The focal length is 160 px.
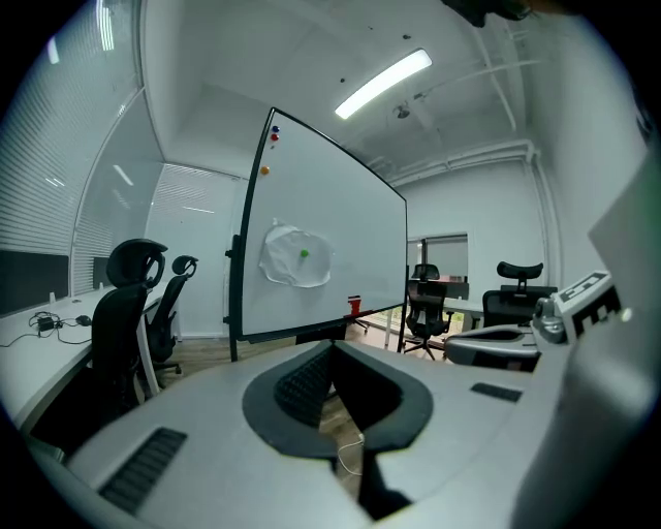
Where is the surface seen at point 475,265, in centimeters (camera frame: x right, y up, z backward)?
(216.1, -1.0, -181.4)

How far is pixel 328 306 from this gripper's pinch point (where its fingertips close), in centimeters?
57.3

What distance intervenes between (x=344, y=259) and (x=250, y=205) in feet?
1.507

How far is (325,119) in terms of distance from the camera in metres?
2.126

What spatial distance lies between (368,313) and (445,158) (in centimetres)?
285.7

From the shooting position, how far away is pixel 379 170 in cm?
283.2

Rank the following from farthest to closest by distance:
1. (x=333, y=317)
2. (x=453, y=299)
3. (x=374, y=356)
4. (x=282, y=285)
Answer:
(x=453, y=299), (x=333, y=317), (x=282, y=285), (x=374, y=356)

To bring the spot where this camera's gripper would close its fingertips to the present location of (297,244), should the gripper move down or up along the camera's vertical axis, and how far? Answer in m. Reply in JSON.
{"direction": "up", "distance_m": 0.128}

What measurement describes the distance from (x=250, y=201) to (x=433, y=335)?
217.6cm

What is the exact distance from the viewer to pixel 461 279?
2.017 m

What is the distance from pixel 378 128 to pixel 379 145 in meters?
0.355

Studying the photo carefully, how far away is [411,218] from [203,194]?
3387mm

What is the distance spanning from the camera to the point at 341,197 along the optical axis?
0.719 m

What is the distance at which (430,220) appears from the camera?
7.842 ft

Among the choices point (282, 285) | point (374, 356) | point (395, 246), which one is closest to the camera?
point (374, 356)

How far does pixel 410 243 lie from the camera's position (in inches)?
105.91

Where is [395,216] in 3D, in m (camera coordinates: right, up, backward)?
(0.488, 0.358, -1.087)

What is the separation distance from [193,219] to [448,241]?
149.78 inches

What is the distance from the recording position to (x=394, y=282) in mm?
1065

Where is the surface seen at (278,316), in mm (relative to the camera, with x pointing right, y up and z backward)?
(-180, -184, -517)

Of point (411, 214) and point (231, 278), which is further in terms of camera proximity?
point (411, 214)

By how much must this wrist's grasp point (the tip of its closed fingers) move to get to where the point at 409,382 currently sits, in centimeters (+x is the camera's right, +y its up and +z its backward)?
(2.4, 0.6, 6.1)

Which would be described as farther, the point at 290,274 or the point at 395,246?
the point at 395,246

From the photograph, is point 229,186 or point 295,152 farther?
point 229,186

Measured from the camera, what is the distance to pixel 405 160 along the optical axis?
8.539ft

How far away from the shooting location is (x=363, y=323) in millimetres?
3099

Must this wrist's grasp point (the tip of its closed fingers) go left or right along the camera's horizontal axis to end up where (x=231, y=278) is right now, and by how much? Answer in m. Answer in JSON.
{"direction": "left", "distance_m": 0.298}
